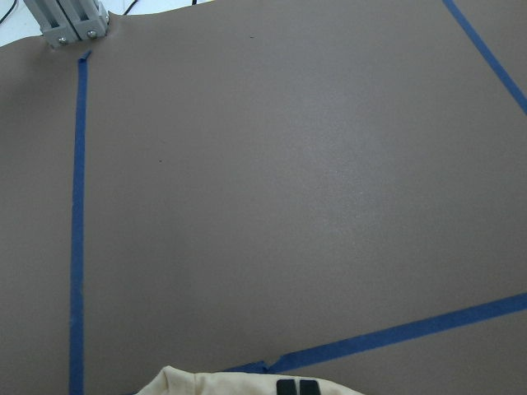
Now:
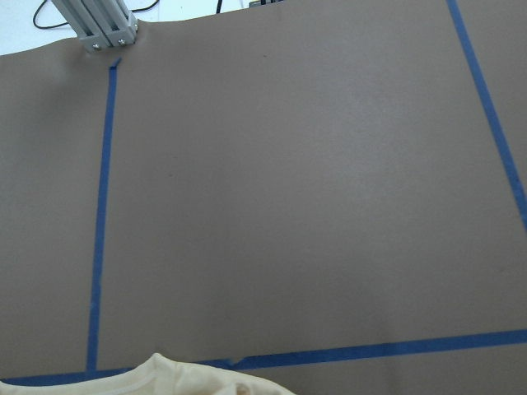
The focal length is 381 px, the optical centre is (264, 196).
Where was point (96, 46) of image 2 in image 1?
[63, 40]
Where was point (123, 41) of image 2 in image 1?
[93, 33]
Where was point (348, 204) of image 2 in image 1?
[372, 167]
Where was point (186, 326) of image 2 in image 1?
[201, 328]
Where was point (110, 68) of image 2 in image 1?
[79, 61]
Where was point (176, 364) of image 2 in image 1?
[195, 375]
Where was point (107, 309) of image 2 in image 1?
[93, 322]
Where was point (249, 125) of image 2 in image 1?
[246, 102]
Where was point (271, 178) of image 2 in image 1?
[280, 151]
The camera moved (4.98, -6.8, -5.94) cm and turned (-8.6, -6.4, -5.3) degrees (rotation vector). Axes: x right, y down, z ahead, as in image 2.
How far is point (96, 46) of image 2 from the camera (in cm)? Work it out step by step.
Match in image 1: (63, 40)
Lens distortion: small
Corrected for the turn = (63, 40) rotated by (8.6, 6.4, 5.3) degrees = (119, -39)
Parallax in y = -39 - 46 = -85 px
Pixels from centre = -39 - 196 = -235 px
Depth = (focal length * move down - pixels from centre * move ahead) / parallax = (381 * (-6.8) - (-235) * (-5.94)) / (-85) = (-2590.8 - 1395.9) / (-85) = -3986.7 / (-85) = 46.9 cm
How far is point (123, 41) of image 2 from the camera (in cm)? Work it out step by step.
Match in image 1: (93, 33)
Lens distortion: small
Corrected for the turn = (93, 33) rotated by (8.6, 6.4, 5.3) degrees = (149, -45)
Parallax in y = -45 - 41 = -86 px
Pixels from centre = -45 - 196 = -241 px
Depth = (focal length * move down - pixels from centre * move ahead) / parallax = (381 * (-6.8) - (-241) * (-5.94)) / (-86) = (-2590.8 - 1431.54) / (-86) = -4022.34 / (-86) = 46.8 cm
